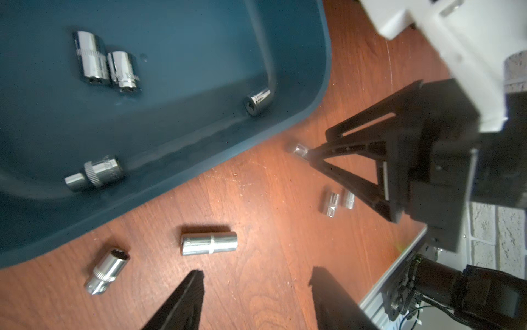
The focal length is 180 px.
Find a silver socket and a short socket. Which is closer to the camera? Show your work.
Silver socket: at (207, 243), depth ≈ 15.7 cm
Short socket: at (90, 49), depth ≈ 11.6 cm
Comparison: 11.6 < 15.7
Closer to the camera: short socket
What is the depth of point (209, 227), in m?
0.17
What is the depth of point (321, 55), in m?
0.14
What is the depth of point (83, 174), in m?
0.12
